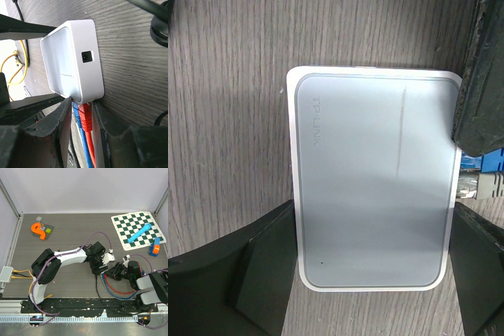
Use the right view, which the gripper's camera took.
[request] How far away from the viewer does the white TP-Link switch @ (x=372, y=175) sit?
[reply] approx. 12.3 centimetres
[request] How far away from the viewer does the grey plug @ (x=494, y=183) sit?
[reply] approx. 12.9 centimetres
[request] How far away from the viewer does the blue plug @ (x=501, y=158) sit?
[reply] approx. 12.3 centimetres
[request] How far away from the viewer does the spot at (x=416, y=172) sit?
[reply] approx. 12.1 centimetres
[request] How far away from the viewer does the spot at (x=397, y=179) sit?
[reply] approx. 12.3 centimetres
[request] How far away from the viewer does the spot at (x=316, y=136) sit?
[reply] approx. 12.0 centimetres
